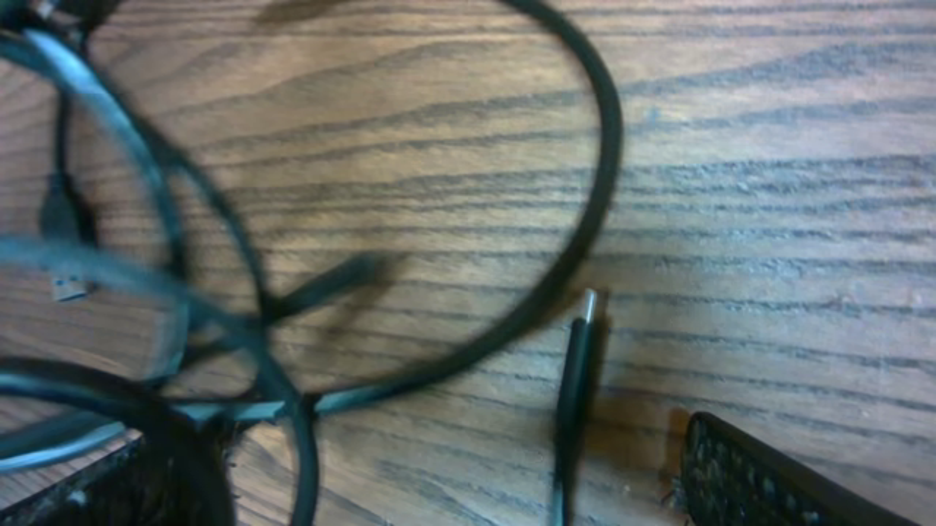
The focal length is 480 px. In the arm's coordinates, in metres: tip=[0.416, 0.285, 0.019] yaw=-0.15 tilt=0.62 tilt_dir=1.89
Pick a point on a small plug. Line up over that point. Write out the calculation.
Small plug: at (66, 218)
Spot straight below the gripper: (495, 410)
Offset right in the picture ≈ -0.172 m
Offset up in the picture ≈ 0.061 m
Picture right, in the arm's axes = (cos(yaw), sin(yaw)) = (cos(-0.15), sin(-0.15)) = (0.989, -0.149)
Picture up, in the arm's axes = (-sin(yaw), cos(yaw)) = (0.149, 0.989)
Move = offset right * picture right + offset up * picture up = -0.172 * (0.989, -0.149) + 0.061 * (0.149, 0.989) = (-0.161, 0.086) m
Goal = tip + move = (0.416, 0.285) + (-0.161, 0.086) = (0.255, 0.371) m
Length of the move = sqrt((-0.161)^2 + 0.086^2) = 0.183 m
Lined up to begin with (within 0.02 m)? 0.183 >= 0.02, so no
